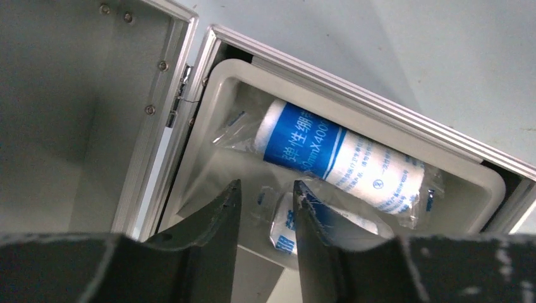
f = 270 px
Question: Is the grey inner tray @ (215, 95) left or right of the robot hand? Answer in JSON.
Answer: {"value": "left"}

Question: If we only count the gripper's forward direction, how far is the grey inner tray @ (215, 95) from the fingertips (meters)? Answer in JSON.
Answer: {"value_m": 0.024}

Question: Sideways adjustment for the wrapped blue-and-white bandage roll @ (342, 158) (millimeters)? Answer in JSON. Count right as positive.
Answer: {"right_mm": 36}

